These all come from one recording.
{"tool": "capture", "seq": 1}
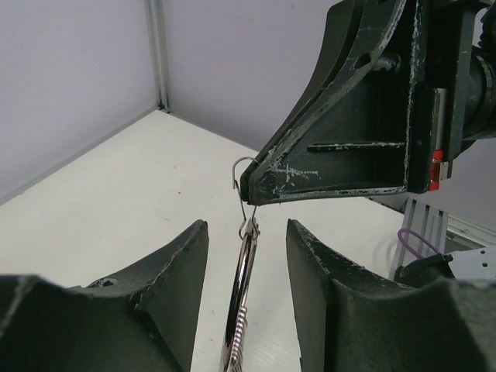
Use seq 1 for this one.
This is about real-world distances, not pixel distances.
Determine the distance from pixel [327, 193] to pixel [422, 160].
Approx. 4.9 cm.
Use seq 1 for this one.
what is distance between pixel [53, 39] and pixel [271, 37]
Approx. 43.1 cm.
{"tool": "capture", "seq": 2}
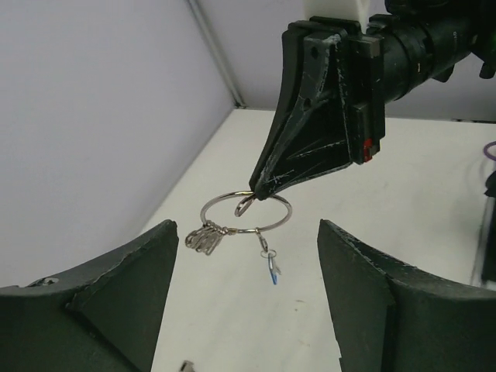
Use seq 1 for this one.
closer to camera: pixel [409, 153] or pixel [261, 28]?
Pixel [409, 153].
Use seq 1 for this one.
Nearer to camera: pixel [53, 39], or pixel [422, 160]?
Pixel [422, 160].
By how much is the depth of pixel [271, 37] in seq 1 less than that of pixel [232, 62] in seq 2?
28.7 cm.
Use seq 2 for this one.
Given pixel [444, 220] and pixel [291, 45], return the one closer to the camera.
Pixel [291, 45].
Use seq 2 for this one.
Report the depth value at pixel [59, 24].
Approx. 59.5 cm.
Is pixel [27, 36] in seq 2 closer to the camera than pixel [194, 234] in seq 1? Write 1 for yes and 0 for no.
0
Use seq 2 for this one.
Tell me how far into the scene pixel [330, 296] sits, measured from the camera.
Approx. 12.6 cm.
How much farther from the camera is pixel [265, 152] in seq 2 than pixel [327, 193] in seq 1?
9.3 cm.
